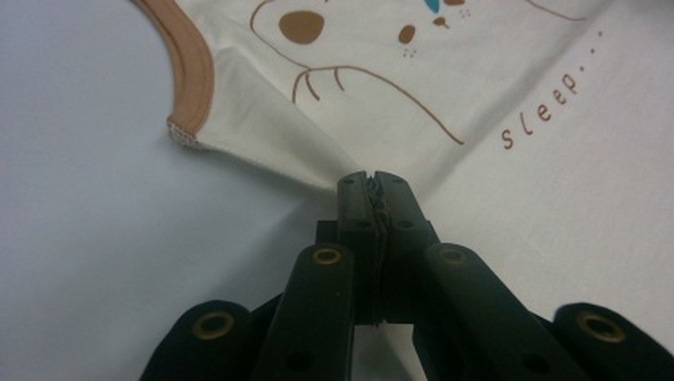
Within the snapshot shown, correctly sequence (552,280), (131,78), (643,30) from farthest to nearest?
(643,30)
(131,78)
(552,280)

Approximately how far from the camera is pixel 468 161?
0.136 metres

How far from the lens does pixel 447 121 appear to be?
145 mm

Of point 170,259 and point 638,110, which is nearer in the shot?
point 170,259

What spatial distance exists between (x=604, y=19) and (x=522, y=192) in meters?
0.134

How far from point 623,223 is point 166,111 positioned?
18.1 cm

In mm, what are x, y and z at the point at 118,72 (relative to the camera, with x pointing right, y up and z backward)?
(-90, 49, -141)

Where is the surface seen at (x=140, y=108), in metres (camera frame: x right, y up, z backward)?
(-0.077, 0.032, -0.134)

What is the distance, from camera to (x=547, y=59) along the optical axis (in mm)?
169

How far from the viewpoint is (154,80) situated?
14.1 cm

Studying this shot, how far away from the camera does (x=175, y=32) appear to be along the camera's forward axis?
0.503 ft

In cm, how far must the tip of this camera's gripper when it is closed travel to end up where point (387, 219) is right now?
2.7

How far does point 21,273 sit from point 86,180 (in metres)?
0.034

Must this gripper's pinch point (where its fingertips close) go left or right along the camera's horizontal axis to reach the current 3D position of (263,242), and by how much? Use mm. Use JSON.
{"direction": "left", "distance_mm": 34}

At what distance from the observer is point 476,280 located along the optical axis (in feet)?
0.214

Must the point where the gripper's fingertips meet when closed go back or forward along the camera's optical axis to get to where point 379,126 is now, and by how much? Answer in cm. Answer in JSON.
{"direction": "forward", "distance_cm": 2.7}

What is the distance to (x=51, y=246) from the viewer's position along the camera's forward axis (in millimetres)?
107

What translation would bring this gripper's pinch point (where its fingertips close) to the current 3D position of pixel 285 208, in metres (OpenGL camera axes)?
(-0.027, 0.002, -0.001)

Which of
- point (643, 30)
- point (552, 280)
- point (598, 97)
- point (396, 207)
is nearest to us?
point (396, 207)

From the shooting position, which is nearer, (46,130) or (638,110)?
(46,130)

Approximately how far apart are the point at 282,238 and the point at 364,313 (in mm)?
45

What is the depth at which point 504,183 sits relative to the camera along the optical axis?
0.133m

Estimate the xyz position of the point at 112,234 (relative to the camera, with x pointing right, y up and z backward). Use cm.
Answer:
(-7.3, -1.4, -11.1)

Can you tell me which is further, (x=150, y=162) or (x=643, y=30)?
(x=643, y=30)

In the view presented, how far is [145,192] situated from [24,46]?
0.301 feet

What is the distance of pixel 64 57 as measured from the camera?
0.142 meters

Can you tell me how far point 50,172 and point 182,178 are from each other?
0.147 ft
